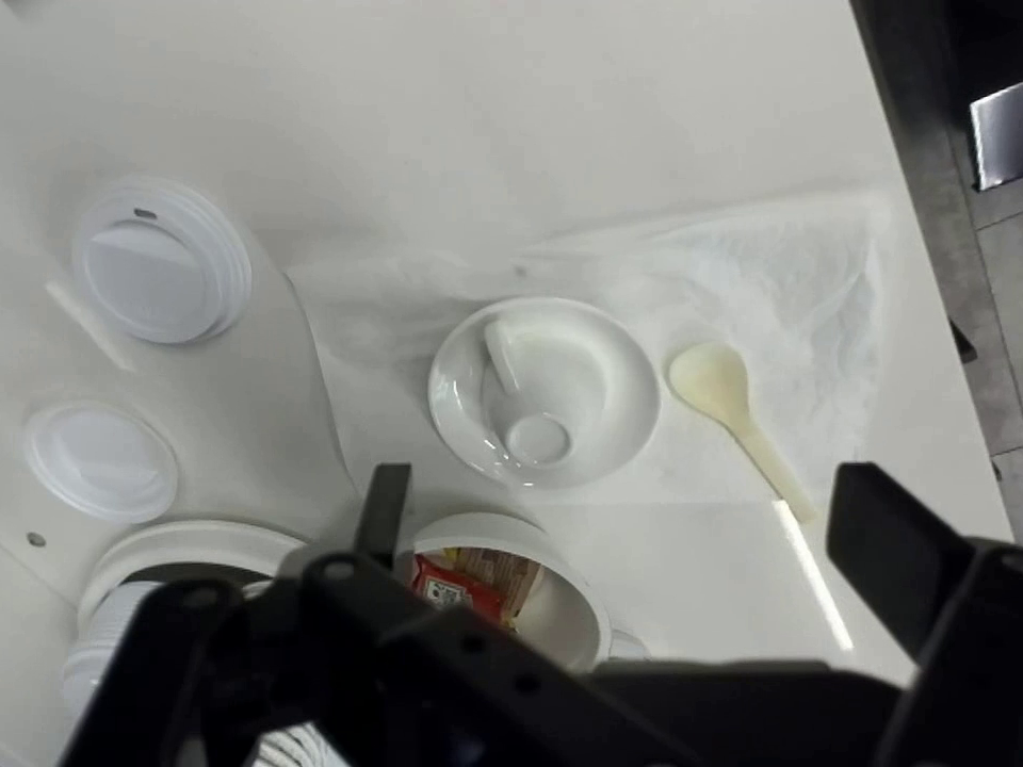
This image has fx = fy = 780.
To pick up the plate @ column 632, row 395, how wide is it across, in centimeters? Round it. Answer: Approx. 12 cm
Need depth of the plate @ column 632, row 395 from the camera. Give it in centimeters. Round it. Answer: Approx. 40 cm
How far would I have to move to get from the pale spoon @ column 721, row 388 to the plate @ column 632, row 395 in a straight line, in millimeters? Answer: Approx. 45 mm
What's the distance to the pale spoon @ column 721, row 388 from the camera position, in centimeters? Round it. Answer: Approx. 39 cm
